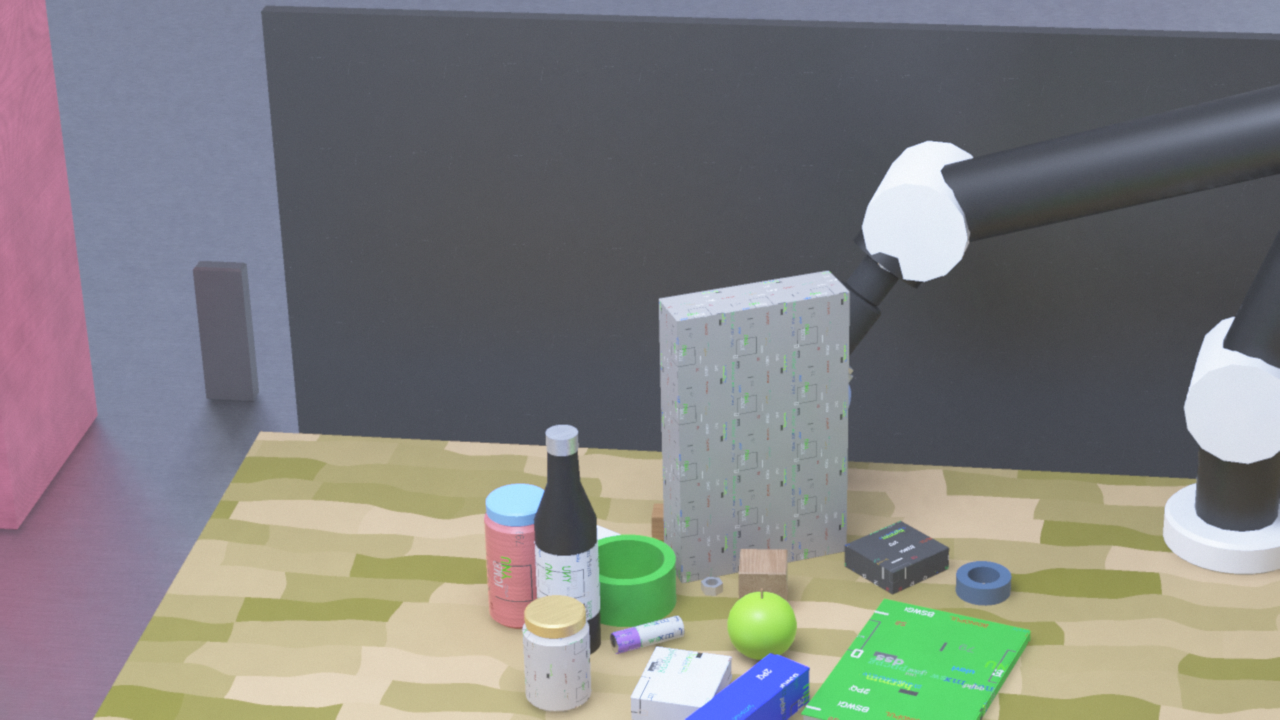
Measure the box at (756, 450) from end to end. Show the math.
Physical size ≈ 27.8 cm
Endpoints: (753, 283), (759, 548)
Size in the image = √((759 − 753)² + (548 − 283)²) = 265 px
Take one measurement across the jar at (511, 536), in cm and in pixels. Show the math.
Physical size ≈ 13.9 cm
Endpoints: (506, 625), (515, 484)
Size in the image = √((515 − 506)² + (625 − 484)²) = 141 px
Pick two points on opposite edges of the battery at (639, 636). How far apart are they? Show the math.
Physical size ≈ 7.5 cm
Endpoints: (611, 644), (683, 625)
Size in the image = √((683 − 611)² + (644 − 625)²) = 74 px
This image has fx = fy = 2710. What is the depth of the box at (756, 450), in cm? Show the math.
Depth = focal length × physical size / size in the image = 2710 × 27.8 / 265 = 284.3 cm
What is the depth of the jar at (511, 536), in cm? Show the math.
Depth = focal length × physical size / size in the image = 2710 × 13.9 / 141 = 267.2 cm
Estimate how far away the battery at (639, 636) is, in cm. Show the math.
Depth = focal length × physical size / size in the image = 2710 × 7.5 / 74 = 274.7 cm
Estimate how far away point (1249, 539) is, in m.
2.710
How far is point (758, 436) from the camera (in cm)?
268.1
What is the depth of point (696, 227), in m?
3.047
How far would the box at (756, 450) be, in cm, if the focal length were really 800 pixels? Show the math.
Depth = focal length × physical size / size in the image = 800 × 27.8 / 265 = 83.9 cm
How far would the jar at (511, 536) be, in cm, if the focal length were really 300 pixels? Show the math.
Depth = focal length × physical size / size in the image = 300 × 13.9 / 141 = 29.6 cm
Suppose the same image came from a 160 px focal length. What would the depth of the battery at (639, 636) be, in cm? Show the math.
Depth = focal length × physical size / size in the image = 160 × 7.5 / 74 = 16.2 cm
